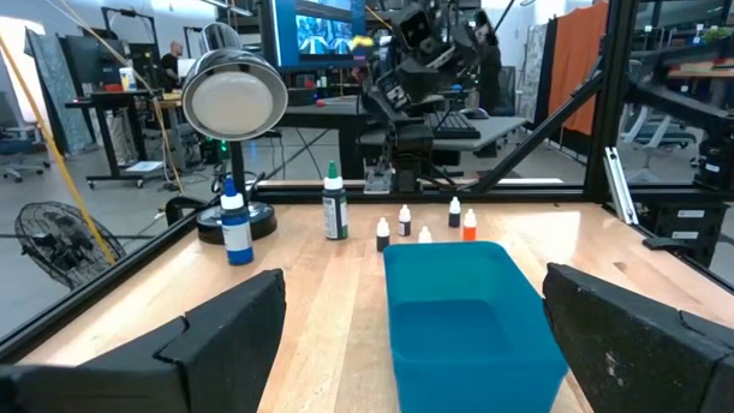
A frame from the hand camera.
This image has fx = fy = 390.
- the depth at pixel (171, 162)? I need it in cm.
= 348.7
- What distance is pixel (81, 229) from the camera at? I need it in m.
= 1.792
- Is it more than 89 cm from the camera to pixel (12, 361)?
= No.
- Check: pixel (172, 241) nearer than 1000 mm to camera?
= Yes.
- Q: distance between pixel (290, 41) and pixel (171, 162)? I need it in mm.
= 2720
